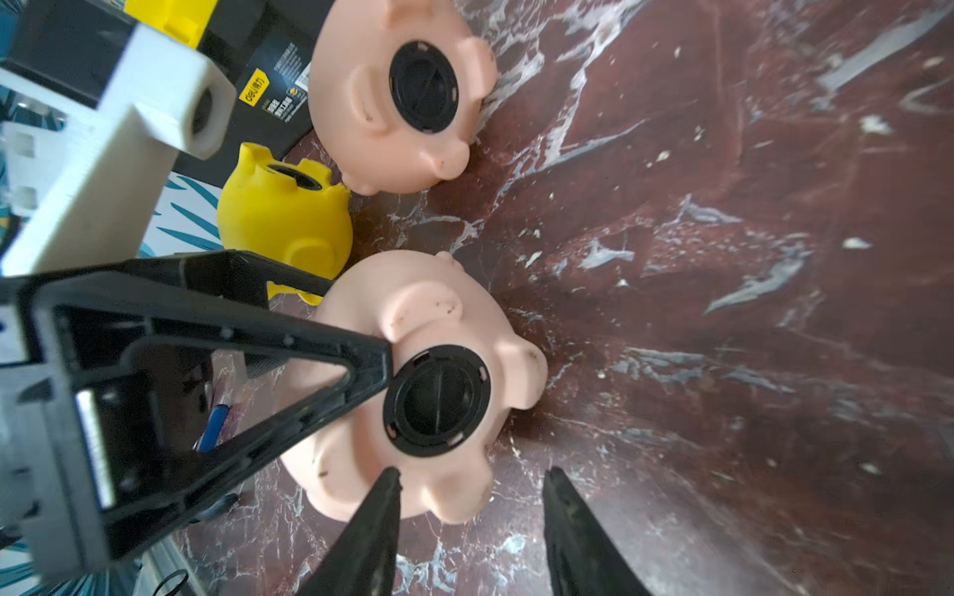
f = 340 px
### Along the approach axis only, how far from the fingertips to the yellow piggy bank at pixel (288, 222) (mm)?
Estimated 188 mm.

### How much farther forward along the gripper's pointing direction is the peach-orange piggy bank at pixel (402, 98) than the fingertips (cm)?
It's 14.5 cm.

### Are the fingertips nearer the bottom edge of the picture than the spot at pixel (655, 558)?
No.

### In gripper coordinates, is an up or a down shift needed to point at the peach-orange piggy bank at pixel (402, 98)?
Move the gripper up.

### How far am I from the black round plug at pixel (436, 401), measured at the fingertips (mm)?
My estimate: 39 mm.

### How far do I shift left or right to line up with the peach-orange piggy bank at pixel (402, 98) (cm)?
My estimate is 3.8 cm to the left.

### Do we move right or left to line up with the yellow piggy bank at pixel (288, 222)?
I'm going with left.

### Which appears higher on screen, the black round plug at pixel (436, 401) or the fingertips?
The black round plug at pixel (436, 401) is higher in the photo.

